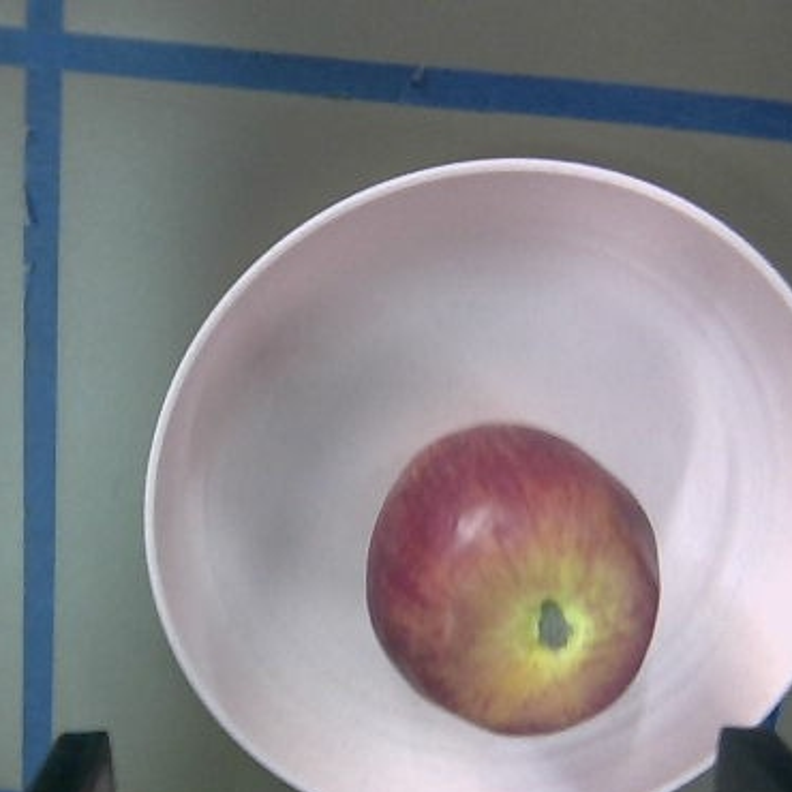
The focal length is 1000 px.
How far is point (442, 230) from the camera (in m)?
0.26
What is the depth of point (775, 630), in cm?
28.9
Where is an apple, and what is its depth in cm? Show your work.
Location: (514, 555)
Edge pixels: (379, 511), (647, 645)
Span in the image = √((647 − 379)² + (645 − 511)²) = 300 px
True span ≈ 7.4 cm
Depth = focal length × true span ÷ span in the image = 1000 × 7.4 ÷ 300 = 24.7 cm
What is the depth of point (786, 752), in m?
0.13
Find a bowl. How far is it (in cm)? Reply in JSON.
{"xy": [561, 298], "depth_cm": 27.4}
